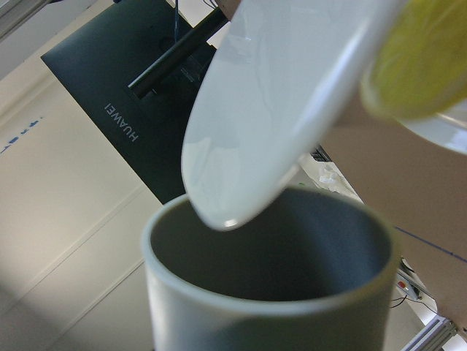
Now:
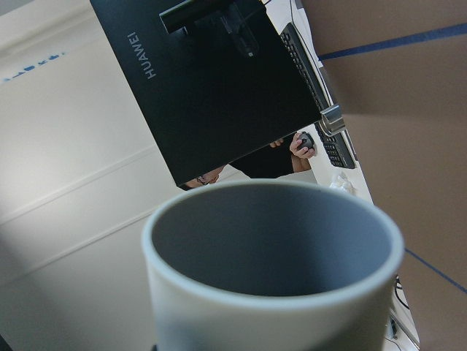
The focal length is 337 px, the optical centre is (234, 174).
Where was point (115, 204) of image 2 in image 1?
[128, 244]
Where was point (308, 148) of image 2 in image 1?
hidden
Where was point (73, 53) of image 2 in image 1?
[50, 114]
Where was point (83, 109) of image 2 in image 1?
[73, 164]
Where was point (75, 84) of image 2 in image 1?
[60, 143]
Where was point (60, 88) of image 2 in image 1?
[46, 150]
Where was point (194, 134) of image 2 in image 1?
hidden
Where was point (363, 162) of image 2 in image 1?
[337, 162]
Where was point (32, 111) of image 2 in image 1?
[26, 179]
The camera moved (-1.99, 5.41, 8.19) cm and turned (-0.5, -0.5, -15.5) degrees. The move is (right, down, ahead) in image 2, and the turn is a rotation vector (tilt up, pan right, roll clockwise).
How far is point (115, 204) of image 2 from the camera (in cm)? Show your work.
Same point in image 1: (128, 244)
Lens distortion: small
With the camera's turn undone = (128, 244) rotated by (0.5, 0.5, 15.5) degrees = (117, 210)
Shift in y = 210 − 204 = 6 px, too small to triangulate
Depth by eye ≈ 252.0 cm
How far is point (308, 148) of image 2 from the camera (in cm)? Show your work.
Same point in image 1: hidden, so can't triangulate
Depth by eye ≈ 123.0 cm
